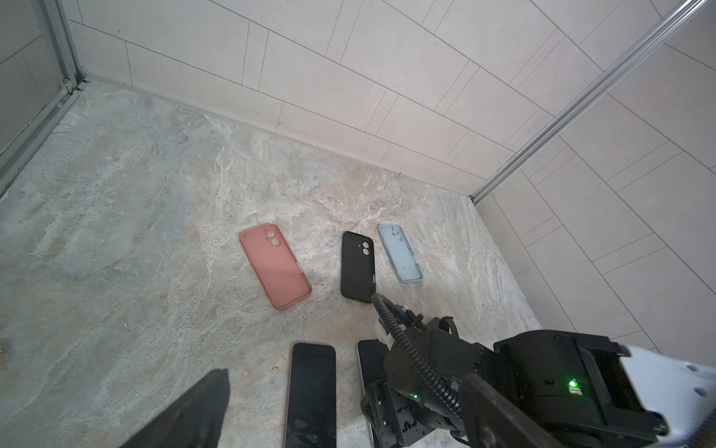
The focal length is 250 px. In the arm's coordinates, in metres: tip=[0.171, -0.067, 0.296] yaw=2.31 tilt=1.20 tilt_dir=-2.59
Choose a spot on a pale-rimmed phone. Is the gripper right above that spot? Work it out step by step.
Pale-rimmed phone: at (370, 360)
Spot straight below the gripper: (237, 439)
Offset right in the image ≈ 0.189 m
Offset up in the image ≈ 0.101 m
Image right, in the arm's axes = (cos(yaw), sin(yaw)) = (cos(2.31), sin(2.31)) = (-0.674, 0.739)
Image up, in the arm's axes = (-sin(yaw), cos(yaw)) = (-0.739, -0.674)
Move = offset right × image right + offset up × image up = 0.189 × (-0.674, 0.739) + 0.101 × (-0.739, -0.674) = (-0.202, 0.072) m
New position = tip + move = (0.171, -0.067) + (-0.202, 0.072) = (-0.031, 0.005) m
Distance to move = √((-0.202)² + 0.072²) = 0.214 m
Lined up (within 0.02 m)? 0.214 ≥ 0.02, so no
